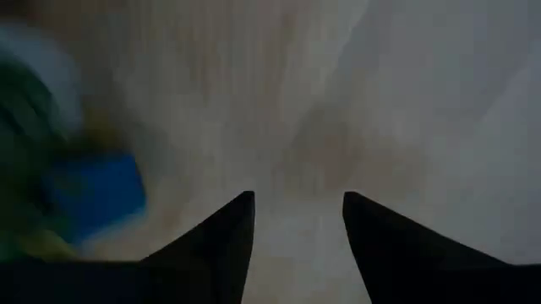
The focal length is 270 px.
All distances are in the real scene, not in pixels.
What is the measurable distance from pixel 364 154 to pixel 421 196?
1.75 inches

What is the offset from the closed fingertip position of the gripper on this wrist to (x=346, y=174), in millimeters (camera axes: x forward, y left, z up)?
(71, -38, 6)

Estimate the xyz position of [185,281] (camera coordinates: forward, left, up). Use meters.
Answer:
(0.044, 0.014, -0.020)

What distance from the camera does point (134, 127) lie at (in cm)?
18.0

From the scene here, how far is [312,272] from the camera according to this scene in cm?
19.2

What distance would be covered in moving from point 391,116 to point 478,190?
70mm

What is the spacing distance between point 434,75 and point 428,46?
0.018 meters

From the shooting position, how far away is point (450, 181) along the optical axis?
0.557 feet

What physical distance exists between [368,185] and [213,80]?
121 millimetres

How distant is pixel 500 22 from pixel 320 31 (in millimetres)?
101

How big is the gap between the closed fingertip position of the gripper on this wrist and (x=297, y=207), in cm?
8.1

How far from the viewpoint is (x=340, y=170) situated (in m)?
0.181

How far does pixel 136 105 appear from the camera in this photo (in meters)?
0.175

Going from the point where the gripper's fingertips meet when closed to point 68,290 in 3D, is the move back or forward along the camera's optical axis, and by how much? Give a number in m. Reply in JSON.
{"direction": "back", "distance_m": 0.075}

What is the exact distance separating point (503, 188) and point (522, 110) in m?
0.047

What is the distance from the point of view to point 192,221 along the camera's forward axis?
8.00 inches

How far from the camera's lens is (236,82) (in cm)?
18.0

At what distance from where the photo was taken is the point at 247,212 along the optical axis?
85 mm

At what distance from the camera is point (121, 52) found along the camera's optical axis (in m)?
0.168

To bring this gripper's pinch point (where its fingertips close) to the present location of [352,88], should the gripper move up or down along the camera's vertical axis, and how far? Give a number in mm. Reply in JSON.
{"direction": "up", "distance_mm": 61}

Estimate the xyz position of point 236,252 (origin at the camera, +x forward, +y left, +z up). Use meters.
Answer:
(0.075, 0.010, -0.027)

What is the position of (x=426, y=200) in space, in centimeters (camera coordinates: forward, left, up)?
(17.3, -9.8, -2.9)
